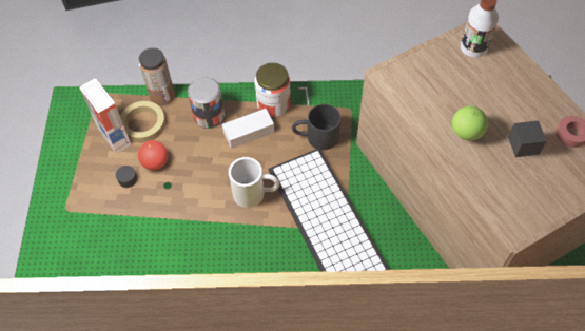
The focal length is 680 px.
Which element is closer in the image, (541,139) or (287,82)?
(541,139)

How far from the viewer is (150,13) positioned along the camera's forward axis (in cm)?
269.1

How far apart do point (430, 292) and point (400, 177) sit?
1.446 feet

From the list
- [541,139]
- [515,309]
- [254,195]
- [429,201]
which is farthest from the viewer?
[254,195]

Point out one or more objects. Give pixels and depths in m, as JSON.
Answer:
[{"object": "mug", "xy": [322, 121], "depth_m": 1.617}, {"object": "cube", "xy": [527, 138], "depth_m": 1.231}, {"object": "jar", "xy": [156, 76], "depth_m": 1.559}]

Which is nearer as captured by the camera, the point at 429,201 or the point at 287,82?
the point at 429,201

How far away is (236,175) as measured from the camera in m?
1.51

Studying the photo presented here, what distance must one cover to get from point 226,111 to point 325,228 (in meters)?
0.40

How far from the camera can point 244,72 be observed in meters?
2.53

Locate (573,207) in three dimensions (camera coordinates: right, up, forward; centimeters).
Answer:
(49.9, -7.4, 121.0)

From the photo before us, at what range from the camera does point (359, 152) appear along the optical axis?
158.8 centimetres

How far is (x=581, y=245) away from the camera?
1.46 meters

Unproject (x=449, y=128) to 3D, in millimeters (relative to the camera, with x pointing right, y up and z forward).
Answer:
(300, 71, 1300)

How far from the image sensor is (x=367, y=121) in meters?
1.48

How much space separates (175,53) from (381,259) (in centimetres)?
145.2

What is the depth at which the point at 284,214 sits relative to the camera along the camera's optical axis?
59.31 inches

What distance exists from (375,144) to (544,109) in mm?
358

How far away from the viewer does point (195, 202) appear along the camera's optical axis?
60.00 inches
